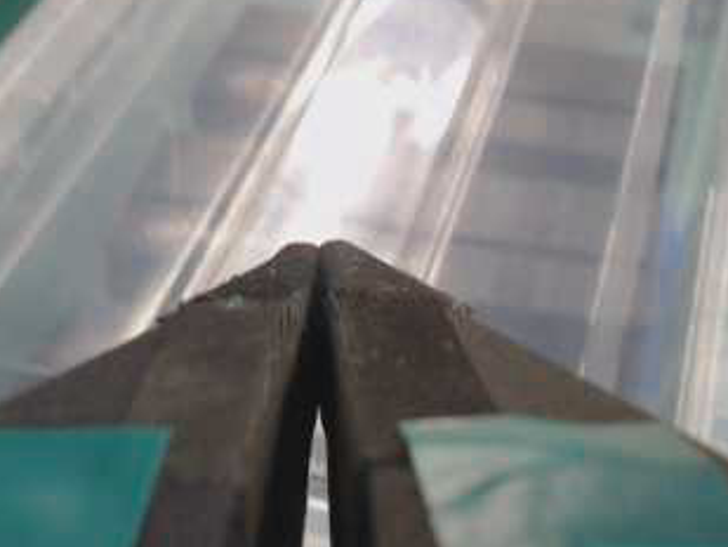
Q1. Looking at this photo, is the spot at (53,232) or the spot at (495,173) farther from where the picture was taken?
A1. spot at (495,173)

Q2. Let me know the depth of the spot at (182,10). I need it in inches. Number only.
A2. 18.4

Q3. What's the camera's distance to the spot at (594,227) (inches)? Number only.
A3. 17.9

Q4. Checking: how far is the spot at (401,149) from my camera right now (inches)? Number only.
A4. 18.8

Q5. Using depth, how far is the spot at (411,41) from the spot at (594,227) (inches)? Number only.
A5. 4.0

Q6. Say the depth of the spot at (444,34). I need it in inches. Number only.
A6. 20.0

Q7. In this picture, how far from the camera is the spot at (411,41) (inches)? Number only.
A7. 20.1

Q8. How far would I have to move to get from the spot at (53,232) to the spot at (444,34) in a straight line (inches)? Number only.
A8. 6.9

